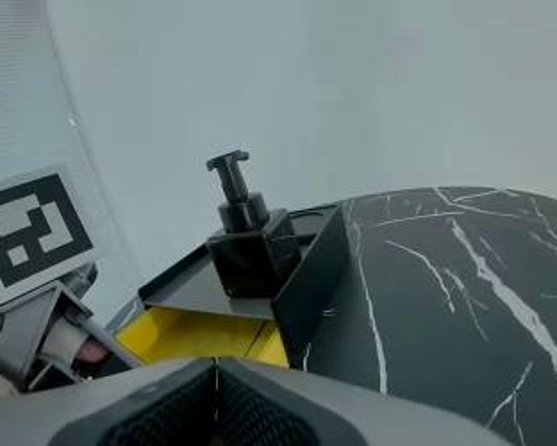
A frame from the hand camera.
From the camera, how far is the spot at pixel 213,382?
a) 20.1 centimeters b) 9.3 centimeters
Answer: b) 9.3 centimeters
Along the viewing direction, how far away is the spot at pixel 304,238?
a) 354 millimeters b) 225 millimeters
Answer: a) 354 millimeters
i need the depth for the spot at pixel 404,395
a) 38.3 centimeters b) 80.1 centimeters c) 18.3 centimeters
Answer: c) 18.3 centimeters
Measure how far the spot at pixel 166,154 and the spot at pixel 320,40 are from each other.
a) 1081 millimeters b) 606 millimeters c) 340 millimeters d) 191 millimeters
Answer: b) 606 millimeters
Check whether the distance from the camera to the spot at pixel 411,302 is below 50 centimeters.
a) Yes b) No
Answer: a) Yes
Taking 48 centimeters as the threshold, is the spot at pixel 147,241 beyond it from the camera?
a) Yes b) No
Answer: a) Yes
